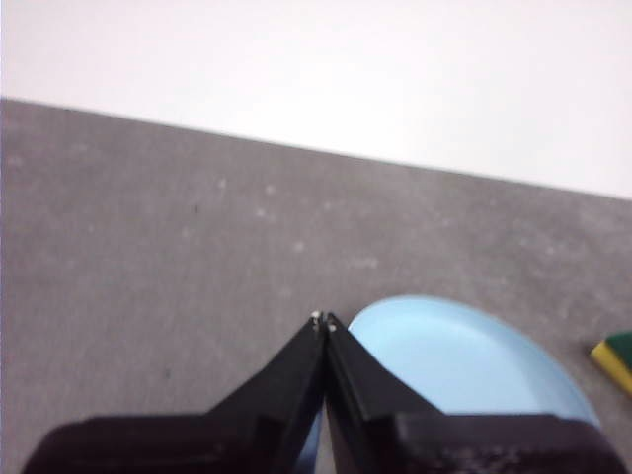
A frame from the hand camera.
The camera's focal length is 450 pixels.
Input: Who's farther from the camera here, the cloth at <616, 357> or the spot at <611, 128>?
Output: The spot at <611, 128>
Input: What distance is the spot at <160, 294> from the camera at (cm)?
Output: 38.5 centimeters
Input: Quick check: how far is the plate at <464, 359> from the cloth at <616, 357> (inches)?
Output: 6.2 inches
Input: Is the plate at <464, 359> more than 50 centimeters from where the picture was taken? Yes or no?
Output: No
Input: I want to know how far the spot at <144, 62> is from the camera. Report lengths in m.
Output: 0.687 meters
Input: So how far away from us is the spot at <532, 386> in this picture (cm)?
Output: 38.3 centimeters
